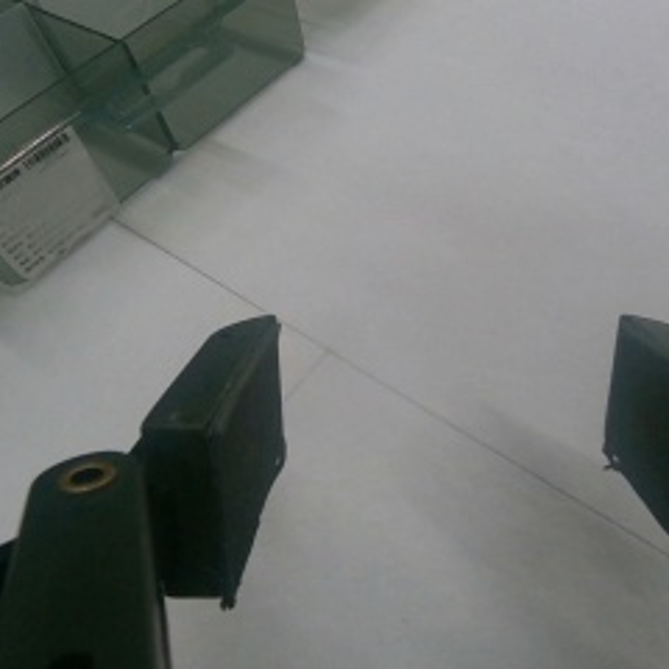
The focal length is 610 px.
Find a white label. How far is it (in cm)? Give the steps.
Pixel: (48, 202)
Edge pixels: (12, 167), (72, 244)
Apparent span = sqrt((72 - 12)^2 + (244 - 167)^2) = 98 px
Actual span ≈ 2.7 cm
Distance from the camera = focal length * actual span / apparent span = 610 * 2.7 / 98 = 16.8 cm
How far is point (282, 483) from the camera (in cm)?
13.2
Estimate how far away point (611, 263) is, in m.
0.152
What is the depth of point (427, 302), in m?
0.152
